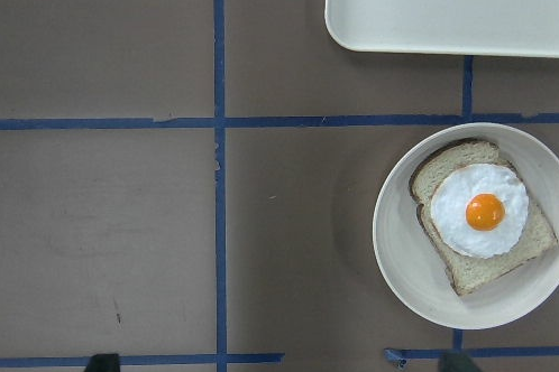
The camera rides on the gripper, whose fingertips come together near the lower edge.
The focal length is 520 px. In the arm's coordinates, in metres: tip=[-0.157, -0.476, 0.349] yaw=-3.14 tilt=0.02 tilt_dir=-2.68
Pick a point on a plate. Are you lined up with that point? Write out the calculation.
Plate: pixel (406, 257)
Spot straight below the gripper: (241, 203)
Error right in the picture ≈ 0.163 m
Error up in the picture ≈ -0.055 m
Picture right, in the arm's axes = (cos(yaw), sin(yaw)) = (cos(-3.14), sin(-3.14)) = (-1.000, -0.002)
Picture up, in the arm's axes = (-sin(yaw), cos(yaw)) = (0.002, -1.000)
Move = error right × picture right + error up × picture up = 0.163 × (-1.000, -0.002) + (-0.055) × (0.002, -1.000) = (-0.163, 0.055) m
Goal = tip + move = (-0.157, -0.476) + (-0.163, 0.055) = (-0.320, -0.421) m
Length of the move = √((-0.163)² + 0.055²) = 0.172 m
Lined up (within 0.02 m)? 0.172 ≥ 0.02, so no
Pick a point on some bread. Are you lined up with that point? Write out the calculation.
Bread: pixel (469, 272)
Spot straight below the gripper: (241, 203)
Error right in the picture ≈ 0.221 m
Error up in the picture ≈ -0.068 m
Picture right, in the arm's axes = (cos(yaw), sin(yaw)) = (cos(-3.14), sin(-3.14)) = (-1.000, -0.002)
Picture up, in the arm's axes = (-sin(yaw), cos(yaw)) = (0.002, -1.000)
Move = error right × picture right + error up × picture up = 0.221 × (-1.000, -0.002) + (-0.068) × (0.002, -1.000) = (-0.221, 0.068) m
Goal = tip + move = (-0.157, -0.476) + (-0.221, 0.068) = (-0.378, -0.408) m
Length of the move = √((-0.221)² + 0.068²) = 0.231 m
Lined up (within 0.02 m)? 0.231 ≥ 0.02, so no
